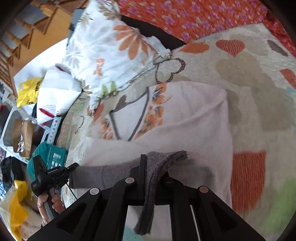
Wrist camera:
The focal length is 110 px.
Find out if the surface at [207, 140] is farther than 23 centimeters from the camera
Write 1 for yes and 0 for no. 0
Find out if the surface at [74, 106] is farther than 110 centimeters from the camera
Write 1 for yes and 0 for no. 0
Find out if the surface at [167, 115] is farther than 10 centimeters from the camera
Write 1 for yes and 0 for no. 1
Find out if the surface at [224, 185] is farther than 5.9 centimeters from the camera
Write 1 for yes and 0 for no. 1
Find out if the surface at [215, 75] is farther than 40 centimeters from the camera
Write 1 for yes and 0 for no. 0
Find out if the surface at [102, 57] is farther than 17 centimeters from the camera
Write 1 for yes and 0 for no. 1
